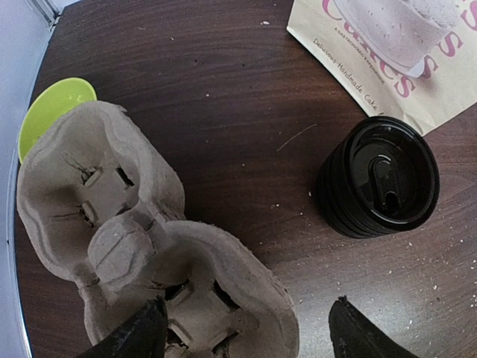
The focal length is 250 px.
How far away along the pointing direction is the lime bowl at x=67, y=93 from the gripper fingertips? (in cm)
~17.7 cm
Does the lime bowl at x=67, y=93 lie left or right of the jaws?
left
